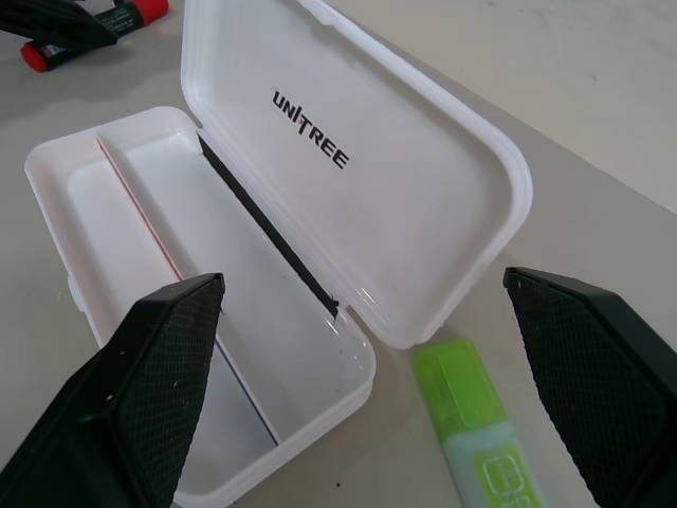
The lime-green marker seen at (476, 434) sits 149 mm from the camera.
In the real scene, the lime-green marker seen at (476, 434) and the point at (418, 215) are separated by 82 mm, point to point.
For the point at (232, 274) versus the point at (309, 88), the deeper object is the point at (232, 274).
